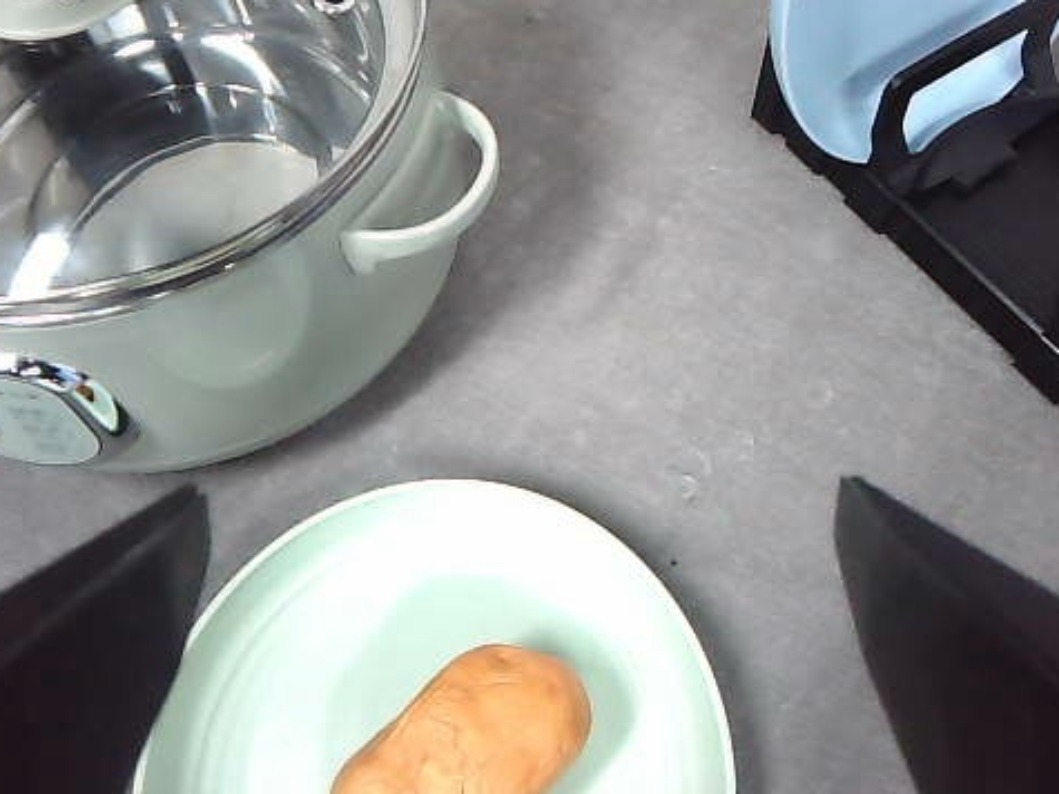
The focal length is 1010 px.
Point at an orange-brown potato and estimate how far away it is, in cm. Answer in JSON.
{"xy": [500, 721], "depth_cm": 31.8}
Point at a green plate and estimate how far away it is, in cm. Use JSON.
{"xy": [317, 643], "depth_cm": 37.9}
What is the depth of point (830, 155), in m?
0.482
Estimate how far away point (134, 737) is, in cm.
10.5
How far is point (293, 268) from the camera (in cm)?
33.7
